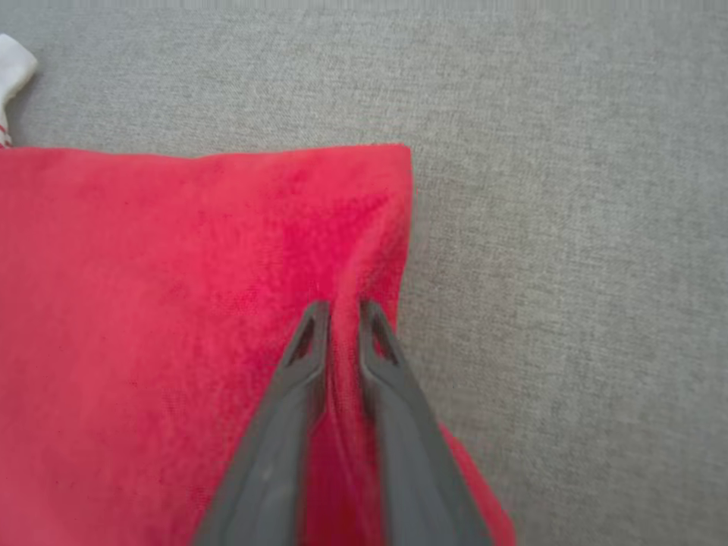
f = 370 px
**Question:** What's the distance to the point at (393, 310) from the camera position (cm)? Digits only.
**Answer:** 10.5

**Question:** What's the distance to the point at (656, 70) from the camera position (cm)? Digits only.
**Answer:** 11.8

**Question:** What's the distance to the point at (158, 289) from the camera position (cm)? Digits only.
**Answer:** 10.7

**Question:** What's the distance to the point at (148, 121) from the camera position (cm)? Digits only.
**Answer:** 14.0

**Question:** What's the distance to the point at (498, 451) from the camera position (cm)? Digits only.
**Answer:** 9.5

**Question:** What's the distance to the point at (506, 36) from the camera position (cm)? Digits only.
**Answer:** 13.0

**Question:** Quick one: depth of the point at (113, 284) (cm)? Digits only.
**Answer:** 10.9

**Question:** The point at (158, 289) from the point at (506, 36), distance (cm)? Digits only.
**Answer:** 14.4

